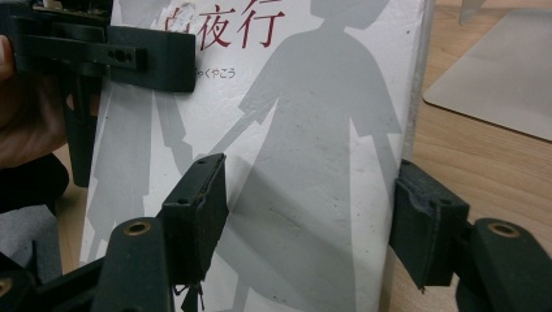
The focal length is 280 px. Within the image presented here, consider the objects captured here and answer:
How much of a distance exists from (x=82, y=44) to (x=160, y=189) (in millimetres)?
72

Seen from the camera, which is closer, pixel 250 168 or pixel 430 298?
pixel 250 168

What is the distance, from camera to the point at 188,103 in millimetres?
131

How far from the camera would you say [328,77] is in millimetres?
92

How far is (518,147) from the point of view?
0.165 m

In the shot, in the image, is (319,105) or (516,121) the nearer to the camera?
(319,105)

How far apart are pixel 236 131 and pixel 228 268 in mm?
50

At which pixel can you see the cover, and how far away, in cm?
(313, 130), 9.2 cm

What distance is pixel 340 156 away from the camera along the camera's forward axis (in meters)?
0.087

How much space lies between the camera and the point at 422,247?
7.0 centimetres

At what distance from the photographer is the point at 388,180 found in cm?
8.2

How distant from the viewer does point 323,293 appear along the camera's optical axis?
3.40 inches

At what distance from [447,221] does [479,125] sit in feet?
0.508

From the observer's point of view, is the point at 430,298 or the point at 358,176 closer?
the point at 358,176

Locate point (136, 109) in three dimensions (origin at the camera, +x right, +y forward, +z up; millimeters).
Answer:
(-78, 157, 26)

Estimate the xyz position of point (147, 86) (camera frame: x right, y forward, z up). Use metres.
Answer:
(-0.052, 0.114, 0.028)

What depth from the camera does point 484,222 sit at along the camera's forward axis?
0.213 ft
